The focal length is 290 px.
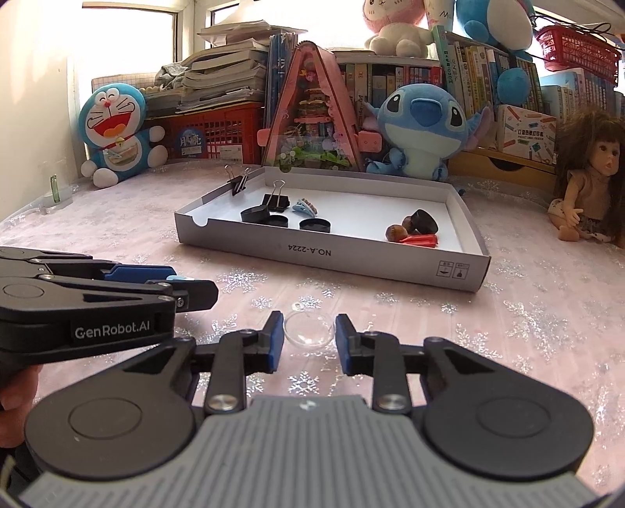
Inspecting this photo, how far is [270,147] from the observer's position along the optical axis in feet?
1.607

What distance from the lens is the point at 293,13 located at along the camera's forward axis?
623mm

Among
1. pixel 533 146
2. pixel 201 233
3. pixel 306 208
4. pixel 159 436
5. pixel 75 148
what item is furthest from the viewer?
pixel 75 148

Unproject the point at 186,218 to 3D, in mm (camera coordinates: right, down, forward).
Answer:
(-124, -30, 277)

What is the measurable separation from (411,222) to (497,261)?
4.28 inches

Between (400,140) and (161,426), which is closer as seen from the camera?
(161,426)

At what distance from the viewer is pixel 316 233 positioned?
0.241 metres

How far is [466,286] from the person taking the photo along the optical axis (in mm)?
221

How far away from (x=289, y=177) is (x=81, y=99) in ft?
1.970

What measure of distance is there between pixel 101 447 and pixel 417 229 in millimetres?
321

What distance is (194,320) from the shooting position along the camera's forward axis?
0.652 feet

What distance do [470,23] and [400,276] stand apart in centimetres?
54.7

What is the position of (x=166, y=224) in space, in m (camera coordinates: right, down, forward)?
(-0.185, -0.031, 0.346)

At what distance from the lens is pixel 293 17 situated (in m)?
0.629

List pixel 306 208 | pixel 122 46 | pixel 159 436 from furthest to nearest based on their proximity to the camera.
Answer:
pixel 122 46
pixel 306 208
pixel 159 436

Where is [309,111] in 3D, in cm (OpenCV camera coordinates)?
(0.2, -23.3, 45.7)

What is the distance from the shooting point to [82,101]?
49.6 centimetres

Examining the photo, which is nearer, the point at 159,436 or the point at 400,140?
the point at 159,436

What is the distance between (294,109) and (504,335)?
0.447 meters

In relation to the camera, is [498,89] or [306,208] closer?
[306,208]

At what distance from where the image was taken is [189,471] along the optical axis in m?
0.035

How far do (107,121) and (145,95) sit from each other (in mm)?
123

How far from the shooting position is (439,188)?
40.3 centimetres
